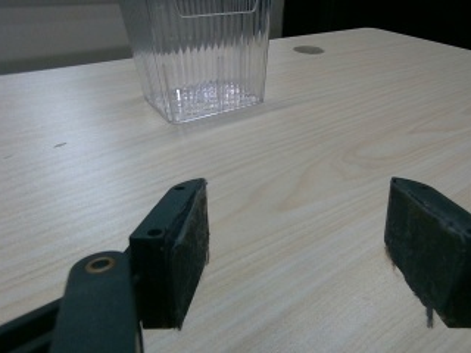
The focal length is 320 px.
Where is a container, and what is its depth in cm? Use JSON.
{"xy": [197, 38], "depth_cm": 24.3}
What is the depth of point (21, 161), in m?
0.220
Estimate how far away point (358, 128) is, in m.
0.280
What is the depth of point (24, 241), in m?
0.161
